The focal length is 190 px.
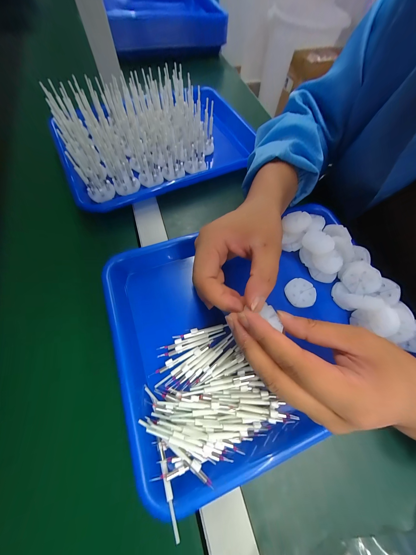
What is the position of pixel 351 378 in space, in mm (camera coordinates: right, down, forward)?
(91, 64, 121)

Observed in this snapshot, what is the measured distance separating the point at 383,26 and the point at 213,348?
0.366 m

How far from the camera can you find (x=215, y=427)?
6.95 inches

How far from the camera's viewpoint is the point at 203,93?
403mm

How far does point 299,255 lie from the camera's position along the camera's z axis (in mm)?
266

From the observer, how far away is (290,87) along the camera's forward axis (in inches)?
51.22

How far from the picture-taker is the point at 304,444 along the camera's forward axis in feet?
0.559

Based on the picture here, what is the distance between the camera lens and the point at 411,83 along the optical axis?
0.564 ft

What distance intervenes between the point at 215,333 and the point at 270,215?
142 mm

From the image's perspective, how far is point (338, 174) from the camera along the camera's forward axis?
0.937ft

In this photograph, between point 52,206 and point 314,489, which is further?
point 52,206

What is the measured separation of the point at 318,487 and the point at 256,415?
105 millimetres

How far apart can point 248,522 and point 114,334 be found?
0.220 m

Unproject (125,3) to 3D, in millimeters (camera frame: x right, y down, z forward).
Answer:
(-193, -643, 448)

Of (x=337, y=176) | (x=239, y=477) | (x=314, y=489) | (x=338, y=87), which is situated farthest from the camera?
(x=337, y=176)

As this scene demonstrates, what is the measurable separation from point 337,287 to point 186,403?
0.765ft

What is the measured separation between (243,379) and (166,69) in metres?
0.504

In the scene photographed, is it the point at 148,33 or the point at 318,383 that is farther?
the point at 148,33

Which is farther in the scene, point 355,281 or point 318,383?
point 355,281

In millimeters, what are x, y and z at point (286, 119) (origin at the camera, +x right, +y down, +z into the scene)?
(106, -213, 258)

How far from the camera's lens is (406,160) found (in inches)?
7.46

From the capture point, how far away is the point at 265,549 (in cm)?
16.2

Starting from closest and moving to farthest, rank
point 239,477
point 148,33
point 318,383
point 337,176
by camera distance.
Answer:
point 318,383, point 239,477, point 337,176, point 148,33
